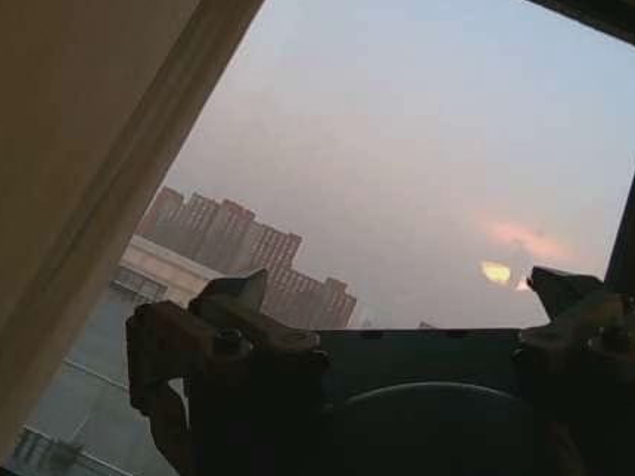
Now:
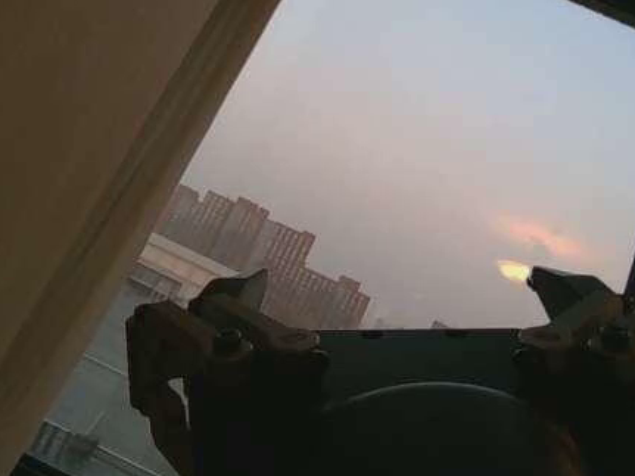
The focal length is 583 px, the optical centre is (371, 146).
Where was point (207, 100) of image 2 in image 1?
[190, 104]
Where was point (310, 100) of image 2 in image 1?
[293, 105]
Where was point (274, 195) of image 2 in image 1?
[258, 199]
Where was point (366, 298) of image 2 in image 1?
[352, 299]
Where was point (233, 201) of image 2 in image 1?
[218, 203]
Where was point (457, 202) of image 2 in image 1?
[439, 205]
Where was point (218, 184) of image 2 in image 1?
[202, 187]
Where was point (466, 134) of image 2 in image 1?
[447, 138]
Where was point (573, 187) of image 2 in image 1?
[553, 190]
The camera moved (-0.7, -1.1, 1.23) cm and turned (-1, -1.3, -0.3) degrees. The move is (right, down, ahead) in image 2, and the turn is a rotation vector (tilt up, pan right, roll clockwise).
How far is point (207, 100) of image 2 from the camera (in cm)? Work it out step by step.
In image 1: (190, 104)
Lens distortion: small
With the camera's turn undone = (190, 104) rotated by (1, 1.3, 0.3) degrees = (204, 93)
Shift in y = 93 − 100 = -7 px, too small to triangulate
Depth ≈ 80.9 cm
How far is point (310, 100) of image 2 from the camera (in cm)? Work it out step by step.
In image 1: (293, 105)
Lens distortion: small
With the camera's turn undone = (293, 105) rotated by (1, 1.3, 0.3) degrees = (307, 95)
Shift in y = 95 − 100 = -5 px, too small to triangulate
Depth ≈ 100.9 cm
